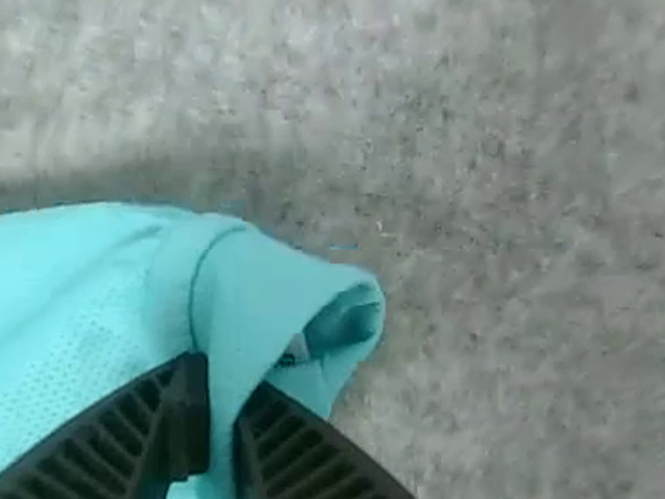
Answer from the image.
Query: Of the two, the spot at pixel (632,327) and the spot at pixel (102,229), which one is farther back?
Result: The spot at pixel (632,327)
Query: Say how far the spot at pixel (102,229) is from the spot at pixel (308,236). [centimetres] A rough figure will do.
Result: About 5cm
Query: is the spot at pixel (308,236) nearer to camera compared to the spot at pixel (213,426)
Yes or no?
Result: No
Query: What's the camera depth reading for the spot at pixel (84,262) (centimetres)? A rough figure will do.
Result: About 14cm
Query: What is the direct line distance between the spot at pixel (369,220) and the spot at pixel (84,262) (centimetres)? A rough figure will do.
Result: About 6cm
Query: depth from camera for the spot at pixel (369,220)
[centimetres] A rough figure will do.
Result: About 17cm
